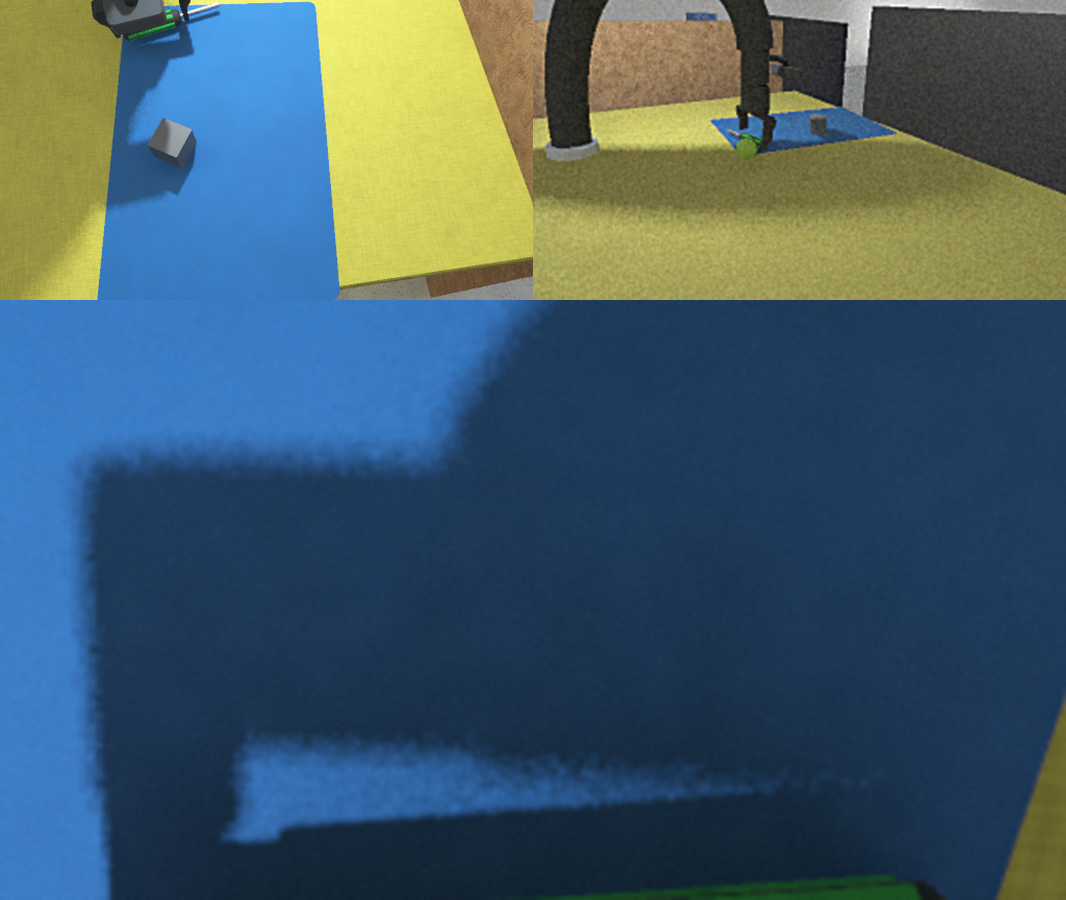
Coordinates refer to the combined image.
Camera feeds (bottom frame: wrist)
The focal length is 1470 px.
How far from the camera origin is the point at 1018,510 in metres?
0.138

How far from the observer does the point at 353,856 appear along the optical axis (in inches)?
5.84

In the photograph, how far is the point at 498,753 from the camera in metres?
0.145

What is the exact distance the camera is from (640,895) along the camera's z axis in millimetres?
145
